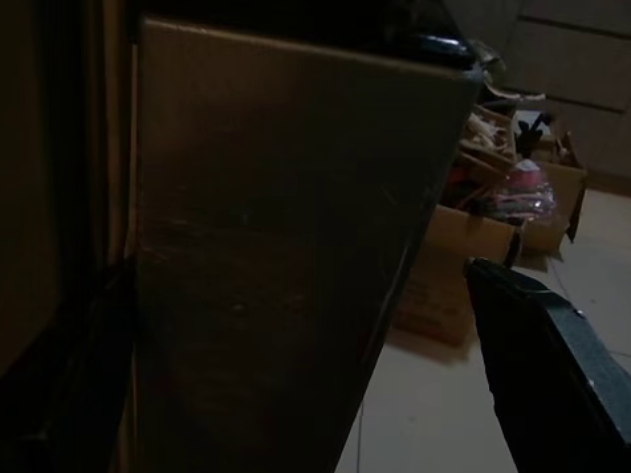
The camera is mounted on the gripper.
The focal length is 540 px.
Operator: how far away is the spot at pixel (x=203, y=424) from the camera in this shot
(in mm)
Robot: 115 mm
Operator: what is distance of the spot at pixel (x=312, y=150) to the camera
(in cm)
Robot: 8.0 cm
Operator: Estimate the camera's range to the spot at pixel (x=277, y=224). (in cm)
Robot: 8.7 cm
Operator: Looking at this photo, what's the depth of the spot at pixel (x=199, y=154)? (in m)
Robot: 0.080 m
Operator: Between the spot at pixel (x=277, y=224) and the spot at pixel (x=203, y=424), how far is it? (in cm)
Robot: 5.4 cm
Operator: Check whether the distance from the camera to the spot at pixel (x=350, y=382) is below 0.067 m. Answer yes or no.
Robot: no
